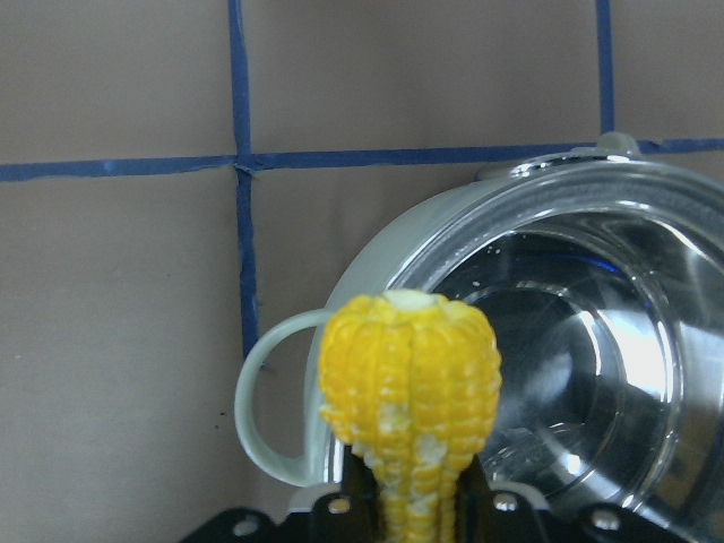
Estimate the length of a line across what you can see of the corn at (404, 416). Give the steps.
Actual span: about 4.6 cm
Edge pixels: (324, 418), (494, 414)
Span in the image = sqrt((494 - 324)^2 + (418 - 414)^2) = 170 px
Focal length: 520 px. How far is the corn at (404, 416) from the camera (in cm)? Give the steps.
Depth = focal length * actual span / span in the image = 520 * 4.6 / 170 = 14.1 cm
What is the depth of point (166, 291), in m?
0.320
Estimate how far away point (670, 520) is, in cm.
29.1
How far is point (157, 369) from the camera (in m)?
0.322
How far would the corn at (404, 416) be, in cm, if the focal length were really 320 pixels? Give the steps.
Depth = focal length * actual span / span in the image = 320 * 4.6 / 170 = 8.7 cm
